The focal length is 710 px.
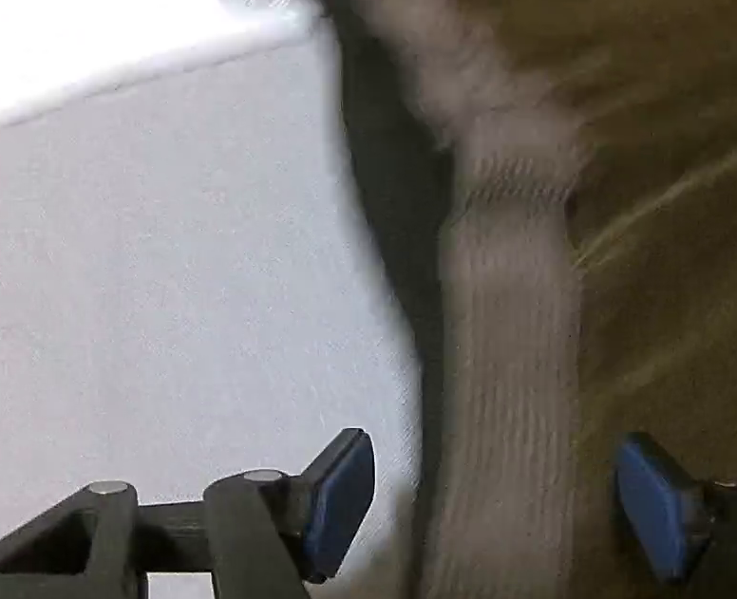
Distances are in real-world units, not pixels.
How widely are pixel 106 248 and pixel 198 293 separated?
5.7 cm

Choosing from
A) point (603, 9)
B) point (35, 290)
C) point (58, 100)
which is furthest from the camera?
point (58, 100)

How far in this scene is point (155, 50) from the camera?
0.34 meters

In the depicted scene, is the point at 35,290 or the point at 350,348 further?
the point at 35,290

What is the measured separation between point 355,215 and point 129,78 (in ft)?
0.53

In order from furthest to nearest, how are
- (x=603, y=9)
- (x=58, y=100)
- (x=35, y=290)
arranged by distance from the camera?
(x=58, y=100), (x=35, y=290), (x=603, y=9)

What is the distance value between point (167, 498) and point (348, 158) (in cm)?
14.8

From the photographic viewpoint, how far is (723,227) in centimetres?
20.1

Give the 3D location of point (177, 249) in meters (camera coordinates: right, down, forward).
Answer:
(-0.081, -0.020, 0.290)

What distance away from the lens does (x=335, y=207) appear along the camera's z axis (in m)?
0.28

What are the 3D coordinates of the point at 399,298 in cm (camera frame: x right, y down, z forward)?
(1.1, 0.0, 25.2)

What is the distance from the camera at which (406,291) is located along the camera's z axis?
9.73 inches

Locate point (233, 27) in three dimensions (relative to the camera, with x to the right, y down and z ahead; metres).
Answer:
(-0.072, -0.135, 0.336)

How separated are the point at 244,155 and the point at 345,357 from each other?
0.345 feet

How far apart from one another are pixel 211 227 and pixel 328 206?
51mm

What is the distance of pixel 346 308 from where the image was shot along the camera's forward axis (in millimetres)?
260

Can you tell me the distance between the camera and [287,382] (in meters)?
0.26

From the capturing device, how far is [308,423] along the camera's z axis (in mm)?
247

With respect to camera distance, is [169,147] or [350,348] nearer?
[350,348]

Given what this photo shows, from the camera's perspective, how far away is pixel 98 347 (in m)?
0.28

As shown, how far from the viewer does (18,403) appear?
0.28 meters

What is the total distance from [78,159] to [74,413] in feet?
0.42

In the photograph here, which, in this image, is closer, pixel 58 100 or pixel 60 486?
pixel 60 486
